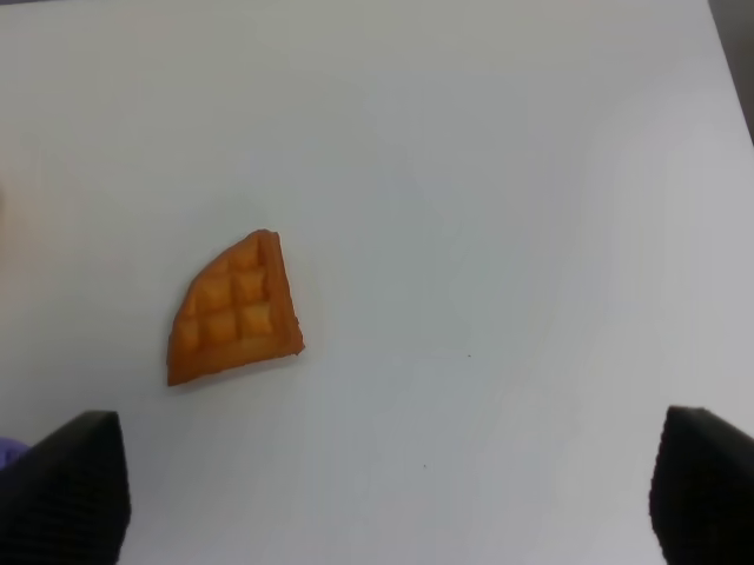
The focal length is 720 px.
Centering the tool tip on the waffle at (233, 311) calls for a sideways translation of 8.4 centimetres left.
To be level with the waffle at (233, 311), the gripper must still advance 30.8 centimetres.
